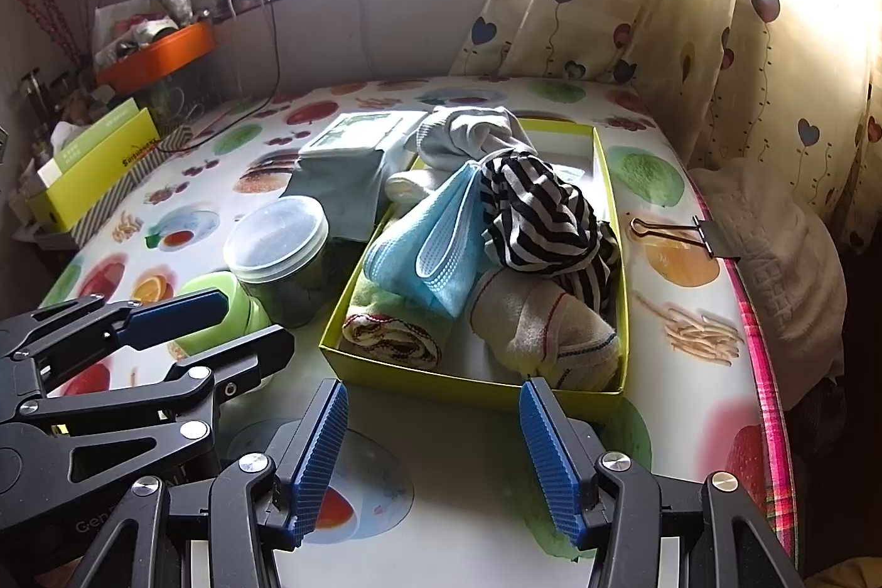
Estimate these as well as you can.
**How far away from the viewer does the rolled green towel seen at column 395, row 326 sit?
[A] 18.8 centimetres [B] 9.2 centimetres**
[A]

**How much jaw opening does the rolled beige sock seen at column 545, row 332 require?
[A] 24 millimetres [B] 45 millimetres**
[B]

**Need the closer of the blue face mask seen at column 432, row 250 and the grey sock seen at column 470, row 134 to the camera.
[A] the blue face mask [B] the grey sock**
[A]

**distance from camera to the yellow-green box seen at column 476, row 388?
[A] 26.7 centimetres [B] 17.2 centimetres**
[B]

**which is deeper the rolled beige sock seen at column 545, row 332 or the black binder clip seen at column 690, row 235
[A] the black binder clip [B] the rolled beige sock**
[A]

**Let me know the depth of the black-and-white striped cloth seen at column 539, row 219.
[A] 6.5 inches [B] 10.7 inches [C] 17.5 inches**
[A]

